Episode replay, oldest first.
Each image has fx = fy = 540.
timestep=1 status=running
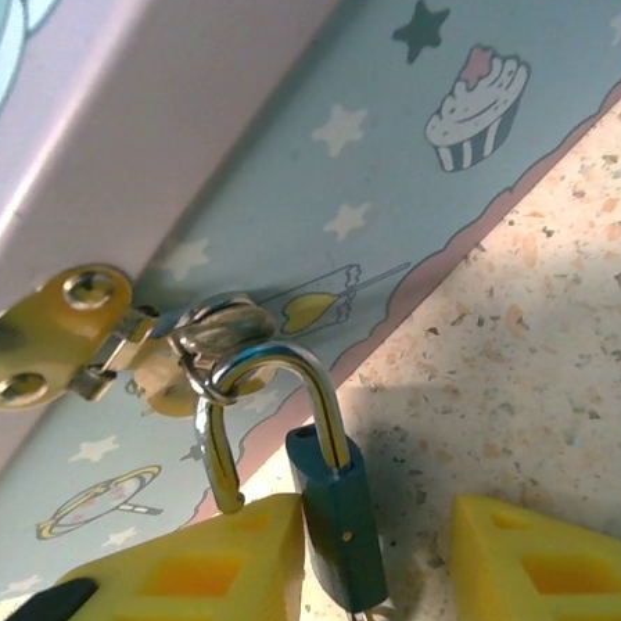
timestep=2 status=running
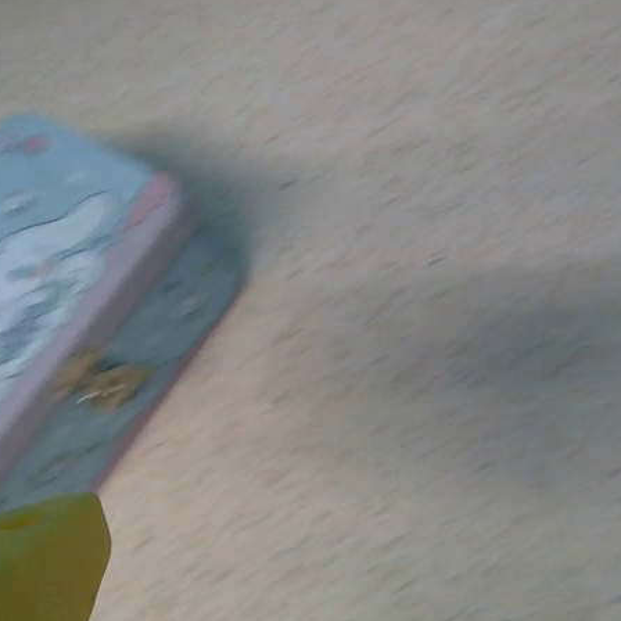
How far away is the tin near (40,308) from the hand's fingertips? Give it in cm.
18
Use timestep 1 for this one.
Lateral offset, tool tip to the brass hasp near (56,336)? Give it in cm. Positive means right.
-4
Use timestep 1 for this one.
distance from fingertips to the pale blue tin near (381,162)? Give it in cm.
6
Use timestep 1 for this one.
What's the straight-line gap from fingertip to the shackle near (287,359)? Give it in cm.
4
